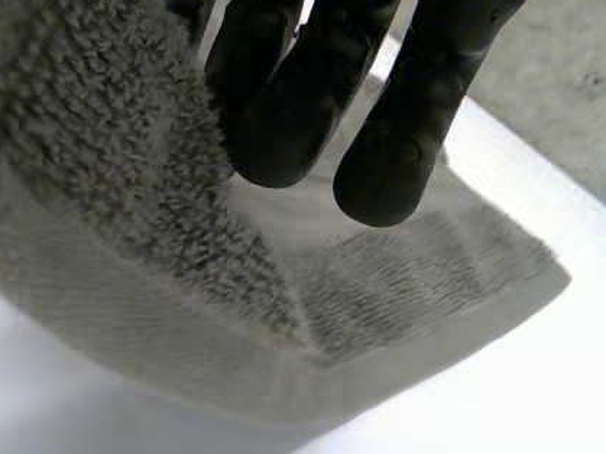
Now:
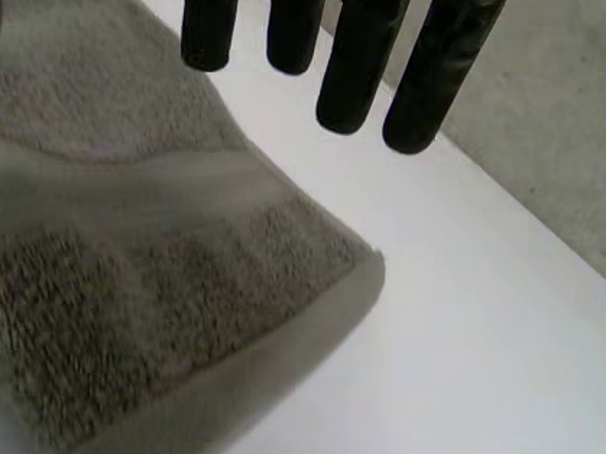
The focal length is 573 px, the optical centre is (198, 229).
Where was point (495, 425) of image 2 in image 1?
out of view
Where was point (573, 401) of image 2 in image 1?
out of view
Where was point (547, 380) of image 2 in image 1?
out of view
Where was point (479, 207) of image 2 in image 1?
out of view
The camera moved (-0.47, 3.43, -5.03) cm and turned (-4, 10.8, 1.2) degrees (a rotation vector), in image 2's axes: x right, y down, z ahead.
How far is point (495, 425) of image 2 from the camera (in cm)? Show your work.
In image 1: out of view, so can't triangulate
Depth by eye ≈ 36.5 cm
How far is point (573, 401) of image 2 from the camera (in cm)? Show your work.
In image 1: out of view, so can't triangulate
Depth by eye ≈ 42.4 cm
